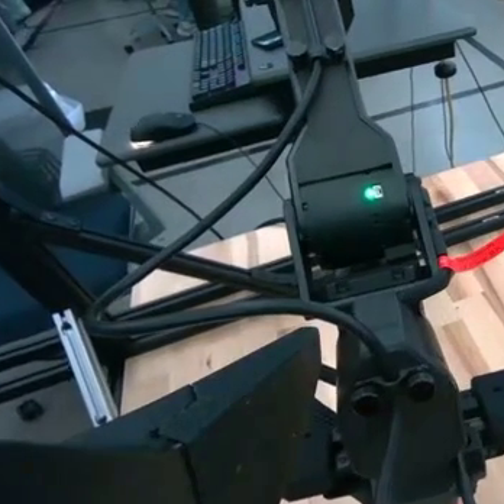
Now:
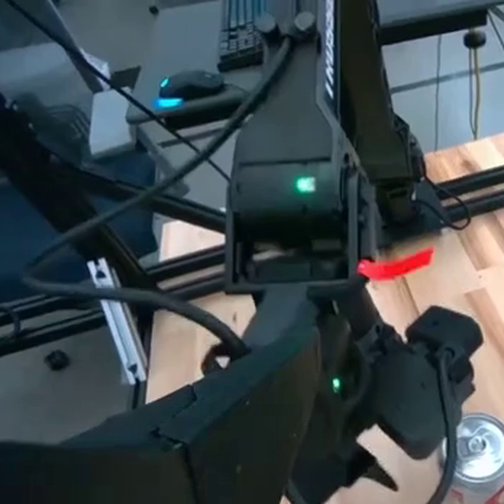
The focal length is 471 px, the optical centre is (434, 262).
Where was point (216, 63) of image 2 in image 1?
[188, 102]
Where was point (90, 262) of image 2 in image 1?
[55, 314]
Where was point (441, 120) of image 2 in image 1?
[417, 148]
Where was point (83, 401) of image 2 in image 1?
hidden
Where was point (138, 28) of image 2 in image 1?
[111, 68]
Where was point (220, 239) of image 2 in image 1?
[196, 281]
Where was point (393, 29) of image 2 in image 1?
[366, 64]
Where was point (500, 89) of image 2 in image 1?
[473, 115]
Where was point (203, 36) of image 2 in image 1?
[174, 77]
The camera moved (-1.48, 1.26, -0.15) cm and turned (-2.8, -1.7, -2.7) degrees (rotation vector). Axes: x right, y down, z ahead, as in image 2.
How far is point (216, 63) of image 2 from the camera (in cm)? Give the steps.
Match in image 1: (188, 102)
Lens distortion: small
Corrected for the turn = (188, 102) rotated by (2.8, 1.7, 2.7) degrees = (209, 67)
Disparity in x = 209 − 216 = -7 px, too small to triangulate
Depth ≈ 100.1 cm
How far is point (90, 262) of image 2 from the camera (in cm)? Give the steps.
Match in image 1: (55, 314)
Lens distortion: too large to triangulate
Depth ≈ 55.0 cm
